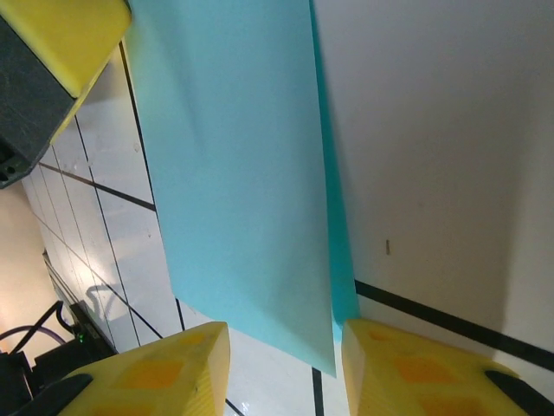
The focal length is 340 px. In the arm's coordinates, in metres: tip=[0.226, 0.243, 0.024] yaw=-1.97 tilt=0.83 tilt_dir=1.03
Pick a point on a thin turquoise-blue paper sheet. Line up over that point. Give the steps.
Thin turquoise-blue paper sheet: at (223, 68)
Where the gripper would land: (317, 315)
Gap right in the picture ≈ -0.035 m
Gap up in the picture ≈ 0.069 m
Picture right, in the arm's axes = (cos(yaw), sin(yaw)) = (cos(-1.97), sin(-1.97)) = (-0.389, -0.921)
Picture up, in the arm's axes = (-sin(yaw), cos(yaw)) = (0.921, -0.389)
Move = gap right · picture right + gap up · picture up = -0.035 · (-0.389, -0.921) + 0.069 · (0.921, -0.389) = (0.077, 0.005) m
Target = tip + move = (0.226, 0.243) + (0.077, 0.005) = (0.303, 0.248) m
Length of the move = √(0.077² + 0.005²) = 0.077 m
Lined up before moving (within 0.02 m)? 0.077 ≥ 0.02, so no
